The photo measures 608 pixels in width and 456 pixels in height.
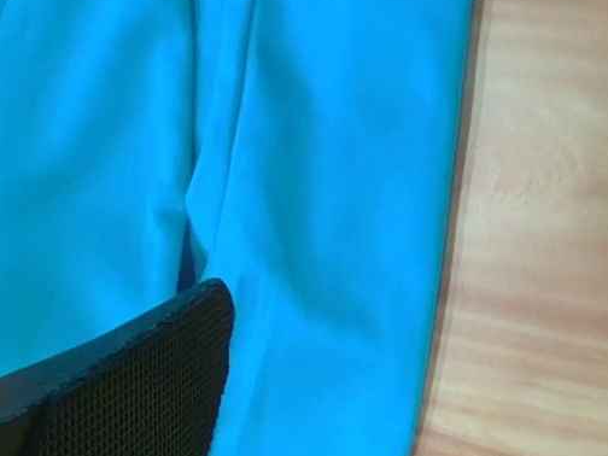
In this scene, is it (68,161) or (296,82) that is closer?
(296,82)

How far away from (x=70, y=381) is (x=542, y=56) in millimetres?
191

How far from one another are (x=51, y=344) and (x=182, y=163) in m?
0.104

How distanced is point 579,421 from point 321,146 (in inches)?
5.27

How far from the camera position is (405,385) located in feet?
0.929

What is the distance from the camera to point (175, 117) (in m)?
0.310

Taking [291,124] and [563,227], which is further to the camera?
[291,124]

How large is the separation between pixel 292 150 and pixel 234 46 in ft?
0.140

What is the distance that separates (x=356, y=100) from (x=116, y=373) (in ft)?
0.594

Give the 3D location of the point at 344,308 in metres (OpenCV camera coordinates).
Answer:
(0.016, 0.029, 0.289)

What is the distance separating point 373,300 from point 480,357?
0.044 meters

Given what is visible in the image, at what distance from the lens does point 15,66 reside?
1.101 ft

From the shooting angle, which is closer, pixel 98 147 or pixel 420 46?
pixel 420 46

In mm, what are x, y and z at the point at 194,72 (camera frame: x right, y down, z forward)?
(-39, -59, 308)

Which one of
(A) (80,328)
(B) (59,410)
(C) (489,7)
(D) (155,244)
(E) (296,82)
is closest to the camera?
(B) (59,410)

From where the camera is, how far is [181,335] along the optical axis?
0.435 ft

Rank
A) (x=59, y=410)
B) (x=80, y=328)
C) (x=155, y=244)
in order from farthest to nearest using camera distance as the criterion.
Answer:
(x=80, y=328)
(x=155, y=244)
(x=59, y=410)

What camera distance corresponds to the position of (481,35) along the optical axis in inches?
9.95

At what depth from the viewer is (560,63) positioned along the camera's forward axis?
24.1cm

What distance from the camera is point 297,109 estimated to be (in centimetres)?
28.6

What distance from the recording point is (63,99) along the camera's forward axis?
0.331m

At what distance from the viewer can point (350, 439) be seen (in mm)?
299

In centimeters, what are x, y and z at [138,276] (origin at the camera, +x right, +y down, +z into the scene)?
(-6.3, 1.9, 33.1)
